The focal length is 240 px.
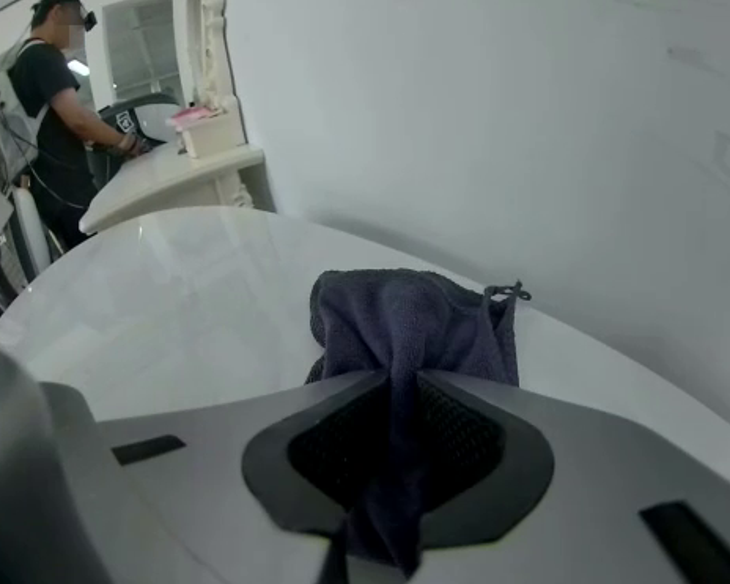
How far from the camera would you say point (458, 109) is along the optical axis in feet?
0.44

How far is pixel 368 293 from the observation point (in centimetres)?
12.0

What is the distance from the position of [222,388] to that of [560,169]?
0.788ft

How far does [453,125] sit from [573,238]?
12.1 cm

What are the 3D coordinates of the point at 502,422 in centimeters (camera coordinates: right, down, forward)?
(4.0, 4.2, 6.2)

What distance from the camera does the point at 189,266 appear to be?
20.5 cm

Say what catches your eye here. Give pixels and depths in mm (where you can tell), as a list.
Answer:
- dark blue cloth (412,323): 109 mm
- person (58,112)

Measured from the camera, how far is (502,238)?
0.526ft

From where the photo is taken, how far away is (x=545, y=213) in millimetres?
126

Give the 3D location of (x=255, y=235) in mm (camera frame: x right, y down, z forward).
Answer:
(-113, -55, 233)

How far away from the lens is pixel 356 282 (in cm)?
12.5

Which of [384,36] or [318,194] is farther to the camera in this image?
[318,194]

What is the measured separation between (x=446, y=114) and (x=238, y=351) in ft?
0.72

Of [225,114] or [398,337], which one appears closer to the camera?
[398,337]

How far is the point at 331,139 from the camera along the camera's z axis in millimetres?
269

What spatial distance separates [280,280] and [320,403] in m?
0.12

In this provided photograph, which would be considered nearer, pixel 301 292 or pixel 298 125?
pixel 301 292

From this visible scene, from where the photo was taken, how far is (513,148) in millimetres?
120
